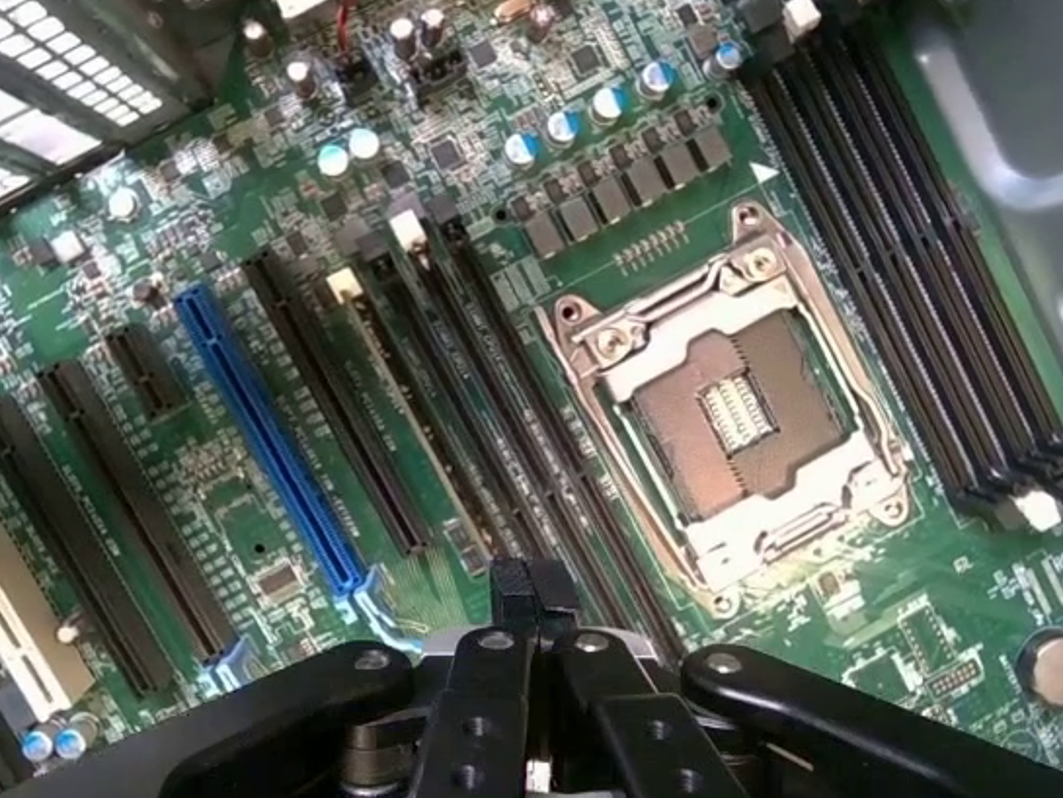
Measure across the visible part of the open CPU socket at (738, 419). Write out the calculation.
Actual size ≈ 8.2 cm
Edges: (671, 284), (801, 544)
Size in pixels = √((801 - 671)² + (544 - 284)²) = 291 px
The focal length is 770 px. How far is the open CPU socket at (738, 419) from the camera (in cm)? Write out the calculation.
Distance from the camera = focal length · actual size / size in pixels = 770 · 8.2 / 291 = 21.7 cm
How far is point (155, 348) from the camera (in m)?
0.21
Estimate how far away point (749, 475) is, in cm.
21.5
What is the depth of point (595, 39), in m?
0.21
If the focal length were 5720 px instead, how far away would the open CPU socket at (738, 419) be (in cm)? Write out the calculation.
Distance from the camera = focal length · actual size / size in pixels = 5720 · 8.2 / 291 = 161.2 cm
